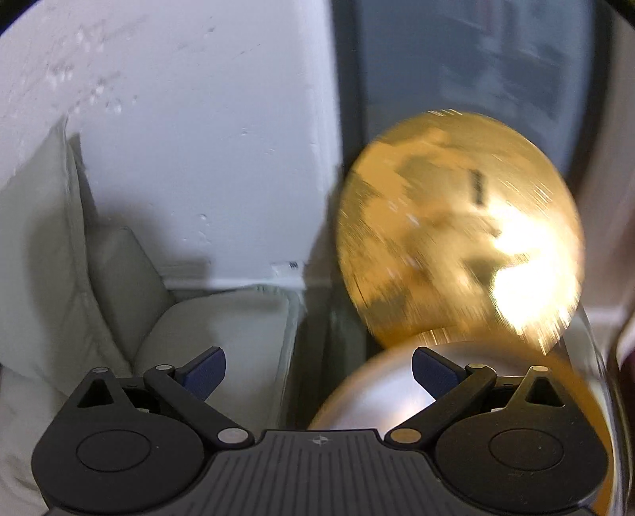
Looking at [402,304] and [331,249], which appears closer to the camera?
[402,304]

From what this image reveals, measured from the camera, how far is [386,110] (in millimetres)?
400

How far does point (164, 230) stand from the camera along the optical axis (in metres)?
0.449

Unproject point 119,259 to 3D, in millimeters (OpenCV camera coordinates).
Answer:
(-341, -34, 416)

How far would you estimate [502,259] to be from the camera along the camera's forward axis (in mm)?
330

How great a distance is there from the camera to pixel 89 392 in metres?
0.067

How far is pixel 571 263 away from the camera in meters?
0.310

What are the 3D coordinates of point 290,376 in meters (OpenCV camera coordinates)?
(-0.041, 0.127, 0.372)

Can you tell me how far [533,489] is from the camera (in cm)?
3.4

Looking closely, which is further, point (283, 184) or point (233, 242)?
point (233, 242)

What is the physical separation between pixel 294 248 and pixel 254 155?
15.9 cm

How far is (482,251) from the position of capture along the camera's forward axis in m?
0.335

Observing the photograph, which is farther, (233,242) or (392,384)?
(233,242)

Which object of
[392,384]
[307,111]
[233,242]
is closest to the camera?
[307,111]

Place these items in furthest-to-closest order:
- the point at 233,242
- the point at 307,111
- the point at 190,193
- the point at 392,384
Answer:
the point at 233,242
the point at 190,193
the point at 392,384
the point at 307,111

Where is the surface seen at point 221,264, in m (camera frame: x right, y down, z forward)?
(-0.173, -0.026, 0.495)

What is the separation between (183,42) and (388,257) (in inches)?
14.27

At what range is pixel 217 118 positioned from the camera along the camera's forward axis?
0.305 m

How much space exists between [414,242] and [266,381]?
0.251 meters

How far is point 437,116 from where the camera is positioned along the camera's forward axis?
341 millimetres

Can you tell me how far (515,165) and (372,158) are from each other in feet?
0.668

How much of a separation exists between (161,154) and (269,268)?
0.831 feet

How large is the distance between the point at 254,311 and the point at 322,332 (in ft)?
0.411
